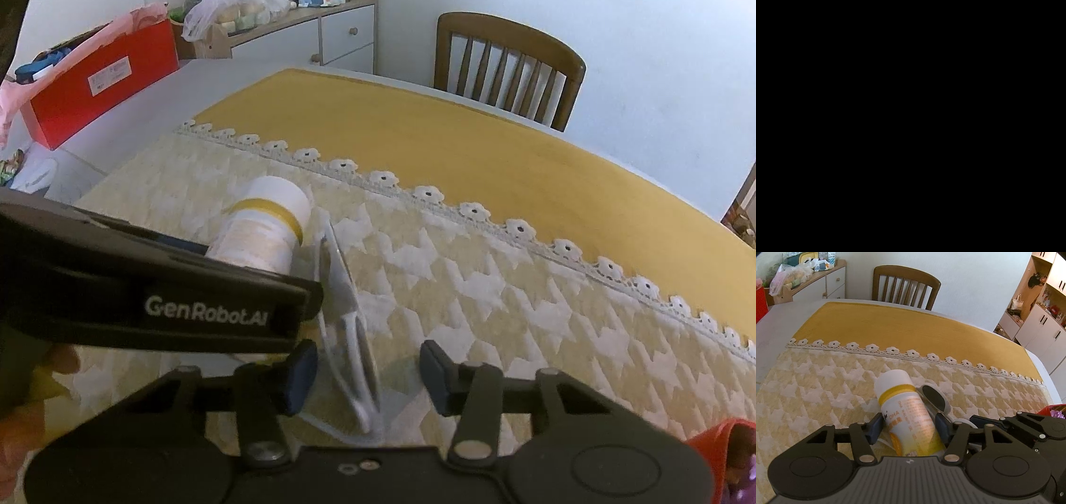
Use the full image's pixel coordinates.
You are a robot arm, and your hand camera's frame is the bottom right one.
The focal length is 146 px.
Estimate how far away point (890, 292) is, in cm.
84.8
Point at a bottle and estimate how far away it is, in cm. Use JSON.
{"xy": [909, 416], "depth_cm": 11.8}
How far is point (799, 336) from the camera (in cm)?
21.6
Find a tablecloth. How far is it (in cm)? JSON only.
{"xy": [814, 391], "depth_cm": 16.3}
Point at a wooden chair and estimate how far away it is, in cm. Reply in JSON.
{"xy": [908, 272], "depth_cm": 69.7}
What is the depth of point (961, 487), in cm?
4.1
